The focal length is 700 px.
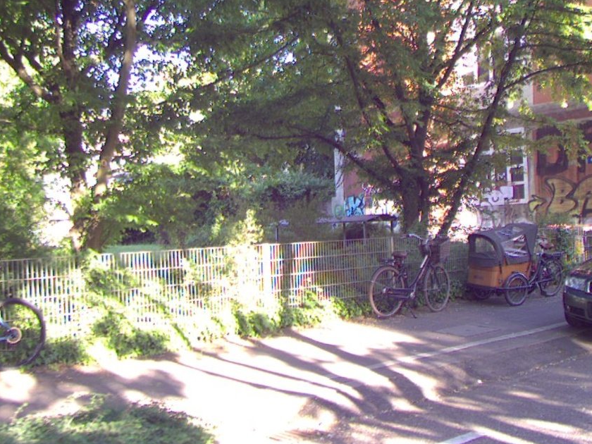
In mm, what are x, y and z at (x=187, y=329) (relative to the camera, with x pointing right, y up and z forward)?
(-1317, -1235, 8293)

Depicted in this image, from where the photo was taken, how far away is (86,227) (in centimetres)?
1037

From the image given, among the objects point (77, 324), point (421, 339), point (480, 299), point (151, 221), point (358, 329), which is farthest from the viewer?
point (480, 299)

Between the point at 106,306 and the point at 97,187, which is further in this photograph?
the point at 97,187

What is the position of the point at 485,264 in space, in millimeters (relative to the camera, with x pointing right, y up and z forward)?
(3031, -663, 11585)

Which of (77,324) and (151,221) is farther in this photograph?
(151,221)

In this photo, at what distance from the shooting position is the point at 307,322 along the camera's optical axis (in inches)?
375

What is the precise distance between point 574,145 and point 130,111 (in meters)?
11.2

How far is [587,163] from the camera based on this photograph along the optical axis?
62.8 feet

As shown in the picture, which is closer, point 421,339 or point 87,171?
point 421,339

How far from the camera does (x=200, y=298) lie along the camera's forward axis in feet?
33.3

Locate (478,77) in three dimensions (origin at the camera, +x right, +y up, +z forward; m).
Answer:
(4.51, 3.47, 17.89)

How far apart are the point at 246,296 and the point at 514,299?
15.1ft

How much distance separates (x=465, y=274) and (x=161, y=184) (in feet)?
17.8

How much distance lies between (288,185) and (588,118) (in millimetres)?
12542

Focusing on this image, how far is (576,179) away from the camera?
1935cm

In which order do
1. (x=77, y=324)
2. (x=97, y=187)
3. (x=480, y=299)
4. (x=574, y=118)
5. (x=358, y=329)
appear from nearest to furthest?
(x=77, y=324) → (x=358, y=329) → (x=97, y=187) → (x=480, y=299) → (x=574, y=118)

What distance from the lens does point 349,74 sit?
514 inches

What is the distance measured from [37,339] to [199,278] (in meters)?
2.83

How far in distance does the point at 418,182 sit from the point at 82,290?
9.60 meters

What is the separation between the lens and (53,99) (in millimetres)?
9290

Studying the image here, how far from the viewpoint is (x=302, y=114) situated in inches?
515

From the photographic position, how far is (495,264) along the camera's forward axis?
11439 millimetres
